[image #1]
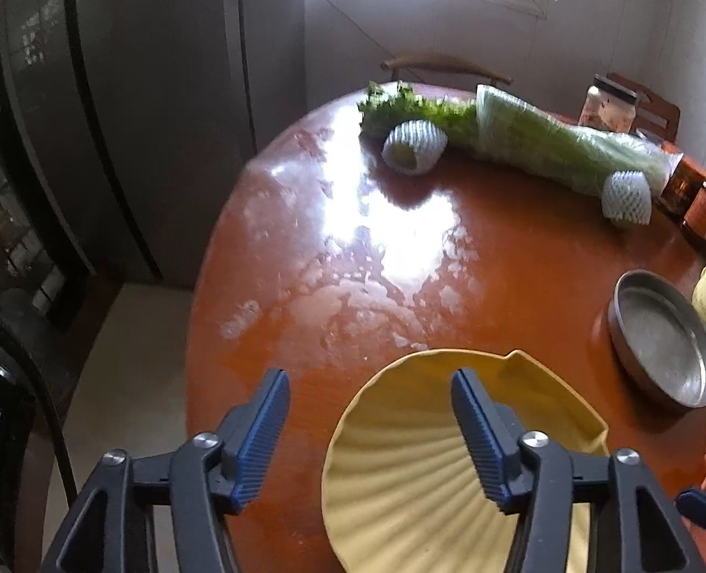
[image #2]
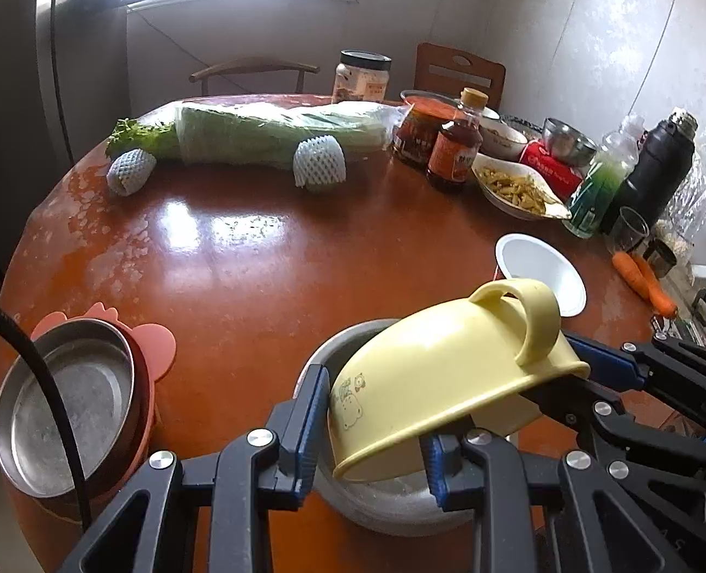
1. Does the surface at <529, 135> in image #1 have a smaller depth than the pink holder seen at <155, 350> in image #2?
no
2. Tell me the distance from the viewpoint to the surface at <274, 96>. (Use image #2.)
25.3 inches
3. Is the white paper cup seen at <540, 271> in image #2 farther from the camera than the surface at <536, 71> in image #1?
no
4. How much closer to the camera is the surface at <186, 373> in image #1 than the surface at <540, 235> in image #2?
10.0 inches
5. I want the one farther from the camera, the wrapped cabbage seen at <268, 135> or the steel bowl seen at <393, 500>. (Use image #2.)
the wrapped cabbage
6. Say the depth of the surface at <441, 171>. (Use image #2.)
17.2 inches
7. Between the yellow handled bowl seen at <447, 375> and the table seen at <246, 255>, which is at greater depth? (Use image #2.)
the table
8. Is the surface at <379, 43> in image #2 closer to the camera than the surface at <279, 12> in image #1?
no
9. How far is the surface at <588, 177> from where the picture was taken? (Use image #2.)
16.0 inches
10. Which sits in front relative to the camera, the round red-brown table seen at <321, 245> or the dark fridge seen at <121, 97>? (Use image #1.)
the round red-brown table
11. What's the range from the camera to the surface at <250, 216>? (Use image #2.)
13.8 inches
